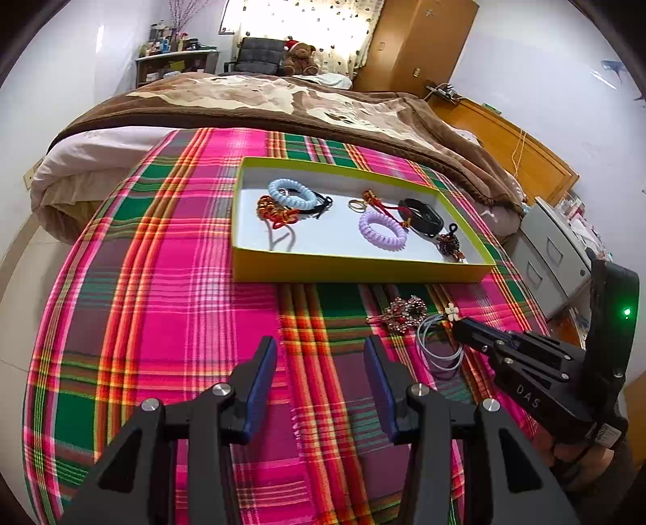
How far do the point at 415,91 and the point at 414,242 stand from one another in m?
2.103

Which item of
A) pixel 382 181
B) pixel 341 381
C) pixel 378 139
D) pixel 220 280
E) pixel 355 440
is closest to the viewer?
pixel 355 440

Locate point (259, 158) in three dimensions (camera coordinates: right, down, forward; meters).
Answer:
(-0.066, -0.131, 0.246)

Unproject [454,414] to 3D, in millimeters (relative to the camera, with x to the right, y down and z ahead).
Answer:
(47, 47, 67)

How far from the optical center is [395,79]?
4.810 feet

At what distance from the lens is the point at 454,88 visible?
4.571 ft

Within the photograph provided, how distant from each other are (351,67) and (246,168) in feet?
8.629

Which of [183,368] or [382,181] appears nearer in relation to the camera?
[183,368]

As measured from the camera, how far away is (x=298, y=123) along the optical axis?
503 millimetres

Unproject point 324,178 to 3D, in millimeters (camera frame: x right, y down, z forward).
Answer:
(6, -119, 281)

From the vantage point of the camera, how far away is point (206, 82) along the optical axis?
0.891m

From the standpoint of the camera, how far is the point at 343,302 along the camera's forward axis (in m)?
0.191

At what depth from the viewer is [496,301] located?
25.0cm

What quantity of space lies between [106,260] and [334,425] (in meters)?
0.213

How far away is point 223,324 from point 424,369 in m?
0.150

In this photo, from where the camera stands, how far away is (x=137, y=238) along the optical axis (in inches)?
6.81

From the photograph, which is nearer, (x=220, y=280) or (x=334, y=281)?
(x=220, y=280)

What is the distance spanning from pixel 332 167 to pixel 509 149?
4.964 feet

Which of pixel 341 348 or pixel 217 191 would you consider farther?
pixel 217 191

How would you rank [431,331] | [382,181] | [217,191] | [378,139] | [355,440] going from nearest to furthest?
1. [355,440]
2. [431,331]
3. [217,191]
4. [382,181]
5. [378,139]

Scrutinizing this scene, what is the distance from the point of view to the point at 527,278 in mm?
765

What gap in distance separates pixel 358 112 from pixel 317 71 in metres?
1.422

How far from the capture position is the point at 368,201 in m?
0.293
